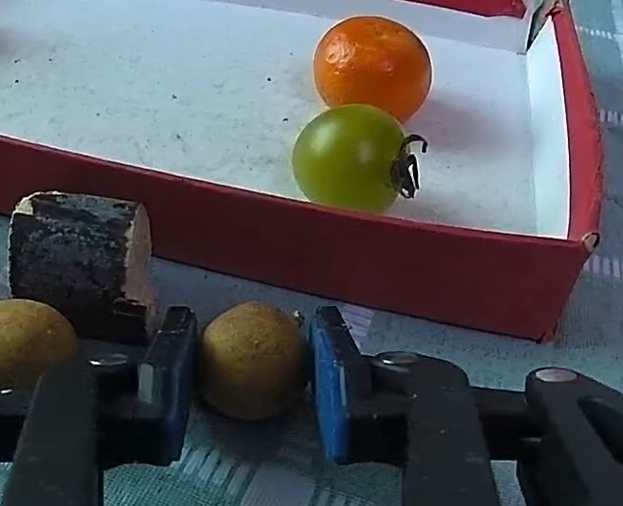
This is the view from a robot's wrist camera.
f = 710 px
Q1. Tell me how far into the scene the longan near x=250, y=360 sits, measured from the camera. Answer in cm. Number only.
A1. 13.4

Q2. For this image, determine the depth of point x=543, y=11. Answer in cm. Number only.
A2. 30.7

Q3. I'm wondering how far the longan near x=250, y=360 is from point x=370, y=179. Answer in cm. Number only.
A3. 8.7

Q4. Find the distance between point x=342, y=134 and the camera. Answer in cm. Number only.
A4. 20.6

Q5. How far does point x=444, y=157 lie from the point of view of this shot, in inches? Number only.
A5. 10.0

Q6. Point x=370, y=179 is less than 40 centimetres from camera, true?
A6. Yes.

